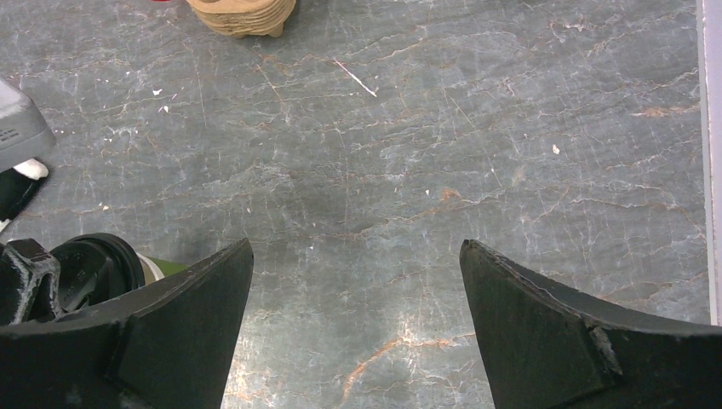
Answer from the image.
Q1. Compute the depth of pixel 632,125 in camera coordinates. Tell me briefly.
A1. 0.389 meters.

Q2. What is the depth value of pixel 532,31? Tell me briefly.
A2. About 0.415 meters from the camera.

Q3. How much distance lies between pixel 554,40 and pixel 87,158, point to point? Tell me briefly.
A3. 0.546 meters

